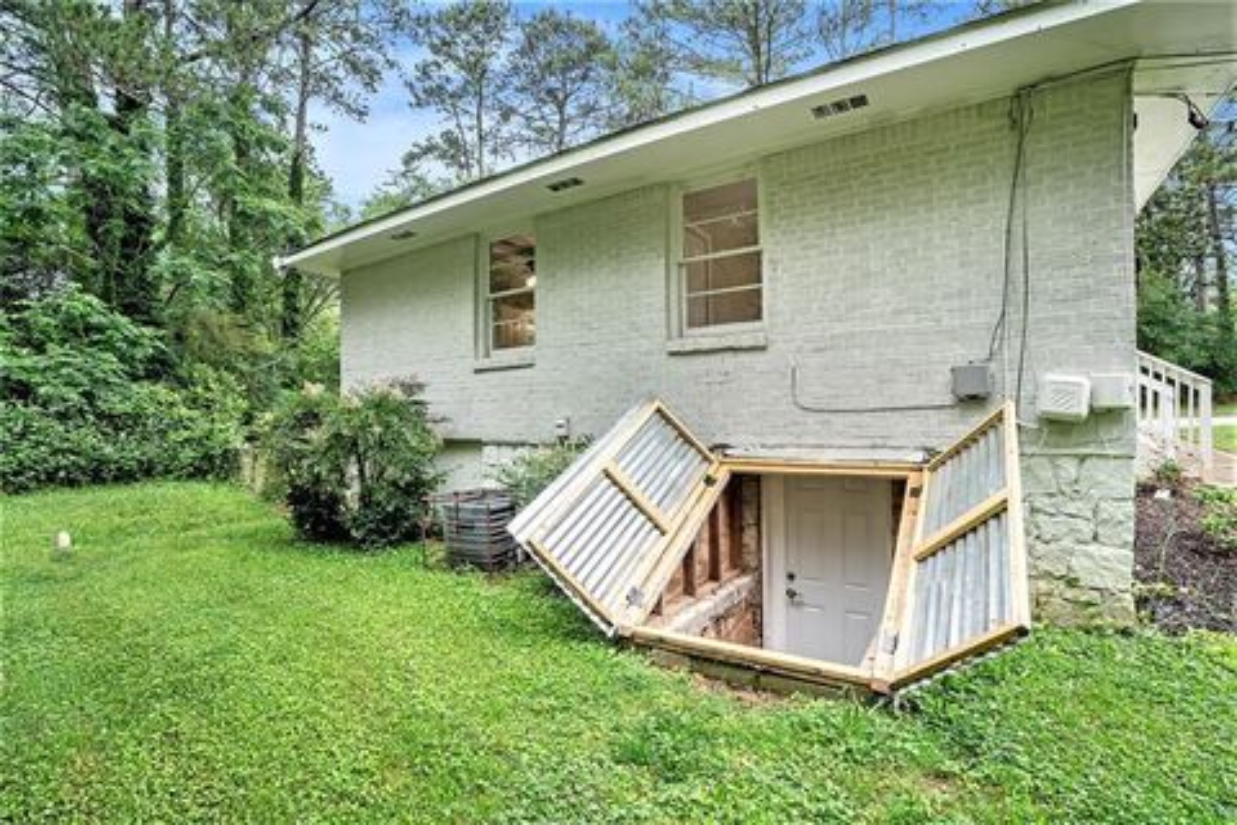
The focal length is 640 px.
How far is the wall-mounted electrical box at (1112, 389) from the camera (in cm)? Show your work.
Edges: (1090, 391), (1134, 391)
Actual size ≈ 30.4 cm
Size in the image = 1134 - 1090 = 44 px
Depth = focal length · actual size / size in the image = 640 · 30.4 / 44 = 442.2 cm
